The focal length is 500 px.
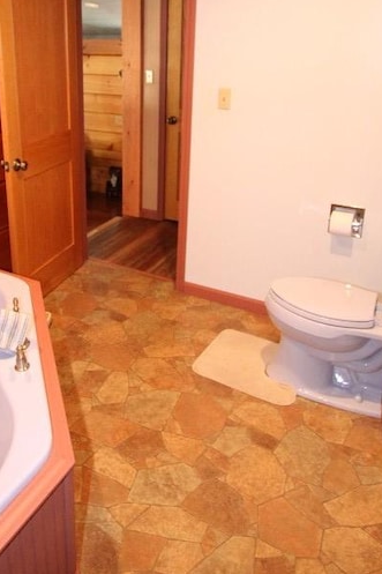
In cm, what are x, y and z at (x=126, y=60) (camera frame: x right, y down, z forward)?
(-52, -184, 377)

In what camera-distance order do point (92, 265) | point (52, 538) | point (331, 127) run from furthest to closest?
point (92, 265), point (331, 127), point (52, 538)

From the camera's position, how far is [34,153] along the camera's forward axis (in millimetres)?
2511

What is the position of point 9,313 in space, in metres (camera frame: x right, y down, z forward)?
(-0.62, 0.08, 1.66)

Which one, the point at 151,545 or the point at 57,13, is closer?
the point at 151,545

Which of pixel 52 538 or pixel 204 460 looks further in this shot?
pixel 204 460

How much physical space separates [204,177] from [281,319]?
37.3 inches

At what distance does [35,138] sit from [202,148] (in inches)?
36.3

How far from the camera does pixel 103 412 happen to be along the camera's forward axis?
7.22ft

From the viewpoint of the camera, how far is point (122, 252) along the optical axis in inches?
143

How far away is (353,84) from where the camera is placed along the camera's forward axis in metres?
2.30

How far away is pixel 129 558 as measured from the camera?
5.48ft

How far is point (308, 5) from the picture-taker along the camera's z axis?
2225mm

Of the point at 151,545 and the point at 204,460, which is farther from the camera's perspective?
the point at 204,460

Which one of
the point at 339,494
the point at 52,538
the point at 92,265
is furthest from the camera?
the point at 92,265

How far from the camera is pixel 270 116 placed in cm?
250

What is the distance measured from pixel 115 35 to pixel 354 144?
10.3ft

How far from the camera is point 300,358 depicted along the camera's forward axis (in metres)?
2.42

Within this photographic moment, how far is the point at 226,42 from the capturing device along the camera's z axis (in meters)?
2.42

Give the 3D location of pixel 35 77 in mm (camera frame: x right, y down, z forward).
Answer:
(-816, -1097, 2400)

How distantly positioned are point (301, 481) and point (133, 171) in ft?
9.33

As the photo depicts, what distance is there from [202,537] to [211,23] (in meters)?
2.24

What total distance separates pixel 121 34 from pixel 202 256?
2177mm
